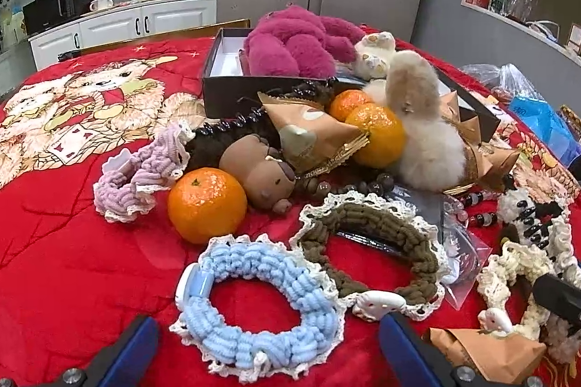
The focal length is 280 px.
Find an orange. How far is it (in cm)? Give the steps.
Position in the image: (207, 206)
Opposite edges: (169, 219), (243, 189)
Span in pixels = √((243 − 169)² + (219 − 189)²) = 80 px
Physical span ≈ 3.8 cm
Depth = focal length × physical span / span in pixels = 280 × 3.8 / 80 = 13.3 cm
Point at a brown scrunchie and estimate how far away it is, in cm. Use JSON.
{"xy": [374, 245], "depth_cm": 14.0}
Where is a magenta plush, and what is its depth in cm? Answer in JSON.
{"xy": [296, 43], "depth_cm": 21.8}
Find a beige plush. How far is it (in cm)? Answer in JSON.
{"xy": [424, 130], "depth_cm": 14.8}
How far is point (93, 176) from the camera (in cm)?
16.6
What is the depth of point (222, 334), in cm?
9.8
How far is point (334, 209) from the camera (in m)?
0.135
